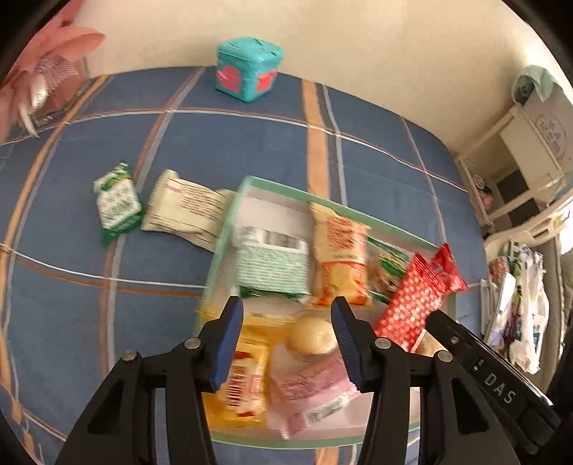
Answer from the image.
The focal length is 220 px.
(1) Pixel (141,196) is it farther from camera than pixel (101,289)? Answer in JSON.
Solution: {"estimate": true}
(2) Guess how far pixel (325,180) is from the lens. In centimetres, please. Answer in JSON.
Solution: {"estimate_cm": 25.1}
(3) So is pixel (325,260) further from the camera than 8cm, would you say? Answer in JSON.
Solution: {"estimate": true}
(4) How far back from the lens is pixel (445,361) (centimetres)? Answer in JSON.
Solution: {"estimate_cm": 5.7}
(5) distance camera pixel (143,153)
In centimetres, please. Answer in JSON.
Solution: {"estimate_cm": 19.8}
